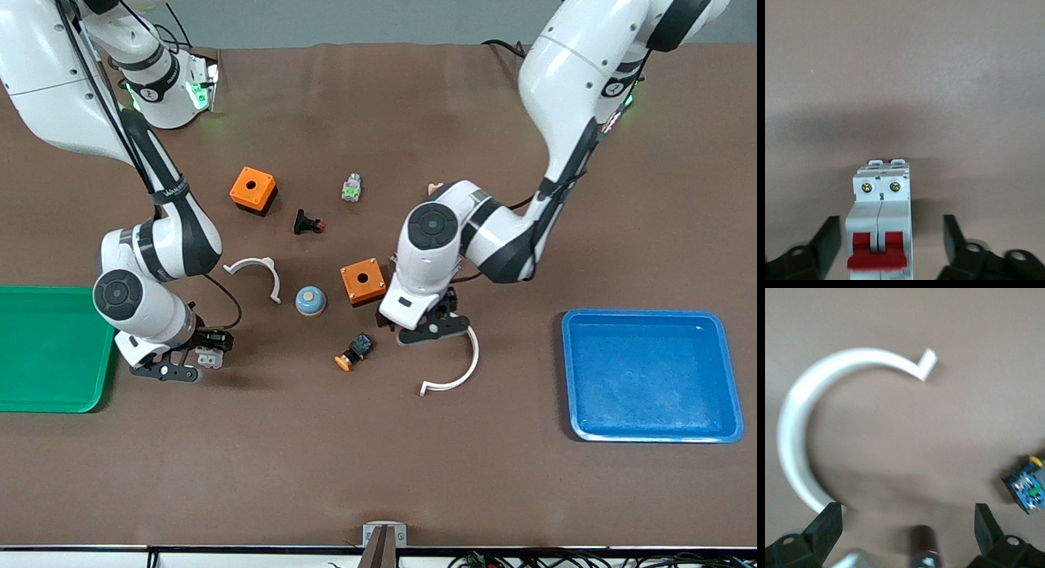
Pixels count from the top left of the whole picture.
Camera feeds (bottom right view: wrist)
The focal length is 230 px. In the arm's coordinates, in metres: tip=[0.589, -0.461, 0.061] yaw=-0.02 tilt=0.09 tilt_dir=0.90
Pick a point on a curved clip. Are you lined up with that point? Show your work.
Curved clip: pixel (791, 434)
Spot straight below the gripper: (909, 490)
Offset right in the picture ~ -0.104 m
Offset up in the picture ~ 0.061 m
Picture right, in the arm's axes = (cos(yaw), sin(yaw)) = (cos(-0.02), sin(-0.02)) = (1.000, -0.020)
Picture up, in the arm's axes = (-sin(yaw), cos(yaw)) = (0.020, 1.000)
Move = offset right * picture right + offset up * picture up = -0.104 * (1.000, -0.020) + 0.061 * (0.020, 1.000) = (-0.103, 0.063) m
New position = tip + move = (0.589, -0.461) + (-0.103, 0.063) = (0.486, -0.398) m
Length of the move = sqrt((-0.103)**2 + 0.063**2) = 0.121 m
Lined up (within 0.02 m)? 0.121 >= 0.02, so no
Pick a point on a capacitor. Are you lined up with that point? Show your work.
Capacitor: pixel (924, 547)
Spot straight below the gripper: (909, 490)
Offset right in the picture ~ 0.012 m
Offset up in the picture ~ -0.038 m
Picture right, in the arm's axes = (cos(yaw), sin(yaw)) = (cos(-0.02), sin(-0.02)) = (1.000, -0.020)
Picture up, in the arm's axes = (-sin(yaw), cos(yaw)) = (0.020, 1.000)
Move = offset right * picture right + offset up * picture up = 0.012 * (1.000, -0.020) + (-0.038) * (0.020, 1.000) = (0.011, -0.038) m
New position = tip + move = (0.589, -0.461) + (0.011, -0.038) = (0.600, -0.499) m
Length of the move = sqrt(0.011**2 + (-0.038)**2) = 0.040 m
Lined up (within 0.02 m)? 0.040 >= 0.02, so no
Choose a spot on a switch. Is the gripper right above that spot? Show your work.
Switch: pixel (1042, 480)
Spot straight below the gripper: (909, 490)
Offset right in the picture ~ 0.122 m
Offset up in the picture ~ 0.013 m
Picture right, in the arm's axes = (cos(yaw), sin(yaw)) = (cos(-0.02), sin(-0.02)) = (1.000, -0.020)
Picture up, in the arm's axes = (-sin(yaw), cos(yaw)) = (0.020, 1.000)
Move = offset right * picture right + offset up * picture up = 0.122 * (1.000, -0.020) + 0.013 * (0.020, 1.000) = (0.122, 0.011) m
New position = tip + move = (0.589, -0.461) + (0.122, 0.011) = (0.711, -0.450) m
Length of the move = sqrt(0.122**2 + 0.011**2) = 0.122 m
Lined up (within 0.02 m)? 0.122 >= 0.02, so no
